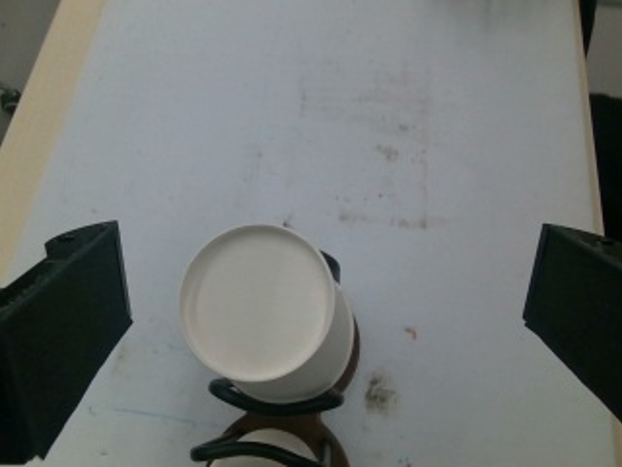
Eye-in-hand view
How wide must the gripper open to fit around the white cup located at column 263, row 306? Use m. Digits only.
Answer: 0.054
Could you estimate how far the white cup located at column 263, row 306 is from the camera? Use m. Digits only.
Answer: 0.149
